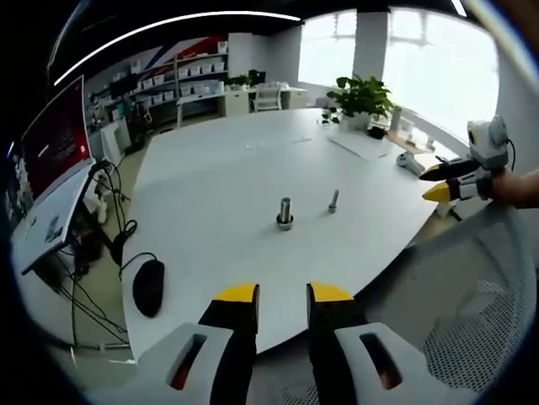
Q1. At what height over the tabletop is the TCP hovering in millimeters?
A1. The tips are 165 millimeters up.

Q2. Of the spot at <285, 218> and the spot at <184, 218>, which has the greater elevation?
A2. It's the spot at <285, 218>.

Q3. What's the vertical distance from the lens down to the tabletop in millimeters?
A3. It's 286 millimeters up.

